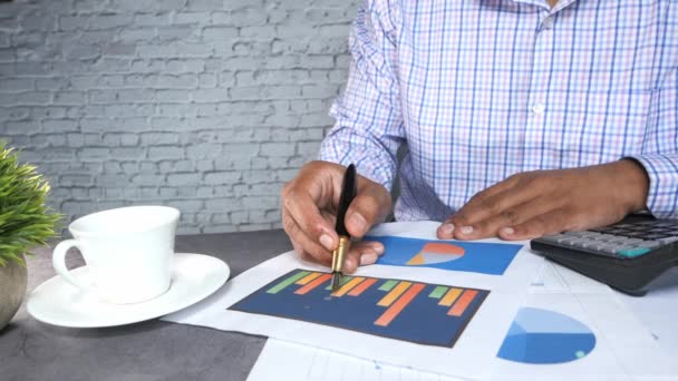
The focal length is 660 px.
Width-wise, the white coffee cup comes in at 8.1 centimetres.
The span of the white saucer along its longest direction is 13.7 centimetres.
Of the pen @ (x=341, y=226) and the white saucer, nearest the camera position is the white saucer.
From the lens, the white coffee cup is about 43.2 centimetres away.
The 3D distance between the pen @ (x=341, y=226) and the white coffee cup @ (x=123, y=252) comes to 18.1 centimetres.
